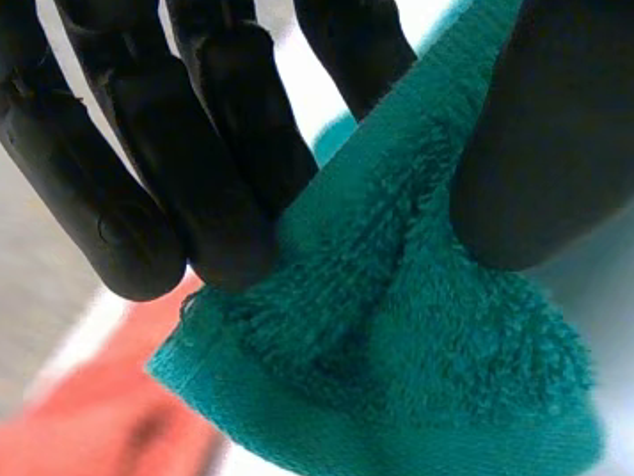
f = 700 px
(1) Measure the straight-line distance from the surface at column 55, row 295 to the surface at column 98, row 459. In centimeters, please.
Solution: Approximately 38.6 cm.
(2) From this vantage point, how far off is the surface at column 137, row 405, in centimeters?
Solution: 39.0 cm.
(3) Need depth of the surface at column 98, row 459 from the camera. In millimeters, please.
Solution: Maybe 371 mm.
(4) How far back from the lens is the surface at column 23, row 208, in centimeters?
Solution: About 67.7 cm.
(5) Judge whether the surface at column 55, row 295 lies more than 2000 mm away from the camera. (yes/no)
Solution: no
